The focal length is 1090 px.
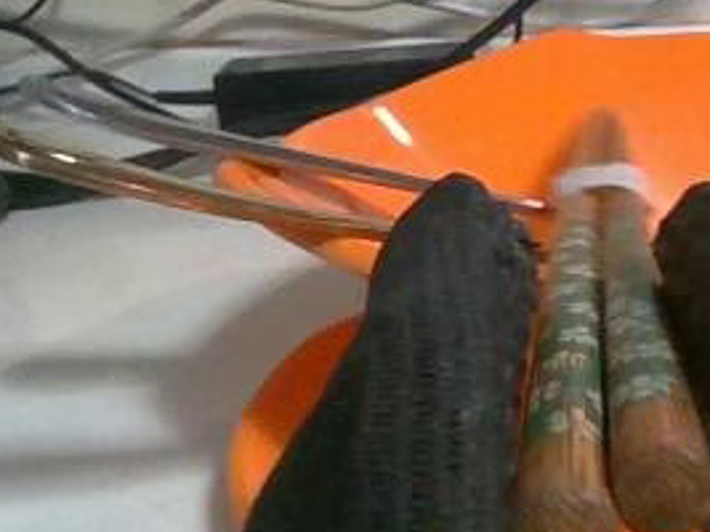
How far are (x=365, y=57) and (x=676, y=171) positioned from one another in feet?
0.971

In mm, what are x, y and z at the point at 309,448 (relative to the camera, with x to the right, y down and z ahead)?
(-3, 11, 70)

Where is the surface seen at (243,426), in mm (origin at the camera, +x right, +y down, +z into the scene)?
(-21, 31, 215)

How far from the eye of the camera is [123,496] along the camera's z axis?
23.1 centimetres

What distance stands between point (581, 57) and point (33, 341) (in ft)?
0.575

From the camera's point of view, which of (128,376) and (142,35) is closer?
(128,376)

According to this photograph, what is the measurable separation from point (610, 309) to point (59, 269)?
313 mm

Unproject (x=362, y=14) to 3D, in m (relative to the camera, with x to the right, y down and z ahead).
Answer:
(0.005, -0.138, 0.585)

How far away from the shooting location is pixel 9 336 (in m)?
0.326

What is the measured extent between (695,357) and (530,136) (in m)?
0.213

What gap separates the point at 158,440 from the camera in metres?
0.252

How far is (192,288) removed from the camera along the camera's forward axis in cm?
34.5

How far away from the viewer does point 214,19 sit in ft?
1.984

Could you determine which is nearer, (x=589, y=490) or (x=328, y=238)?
(x=589, y=490)

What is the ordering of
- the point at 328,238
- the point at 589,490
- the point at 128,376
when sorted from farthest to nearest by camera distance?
the point at 128,376 > the point at 328,238 > the point at 589,490

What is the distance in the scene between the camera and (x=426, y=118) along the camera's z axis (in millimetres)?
277

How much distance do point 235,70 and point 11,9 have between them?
145 millimetres

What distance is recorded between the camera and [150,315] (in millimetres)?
327

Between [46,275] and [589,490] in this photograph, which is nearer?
[589,490]

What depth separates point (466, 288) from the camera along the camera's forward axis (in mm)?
80

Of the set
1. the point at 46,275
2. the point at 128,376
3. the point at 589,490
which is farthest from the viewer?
the point at 46,275

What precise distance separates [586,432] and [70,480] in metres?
0.188

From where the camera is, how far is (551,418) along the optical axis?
74 millimetres
